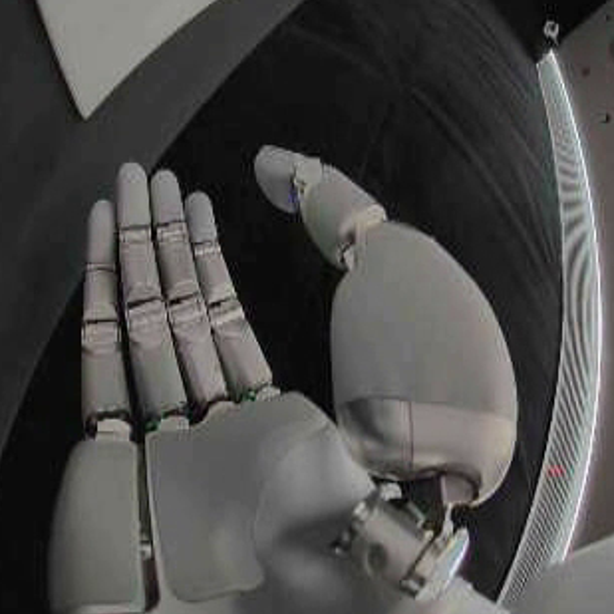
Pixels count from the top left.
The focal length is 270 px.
measured depth of point [326, 60] - 68.3cm.
point [126, 18] vs point [102, 189] nearer - Point [126, 18].
farther of point [305, 60] and point [241, 48] - Point [305, 60].
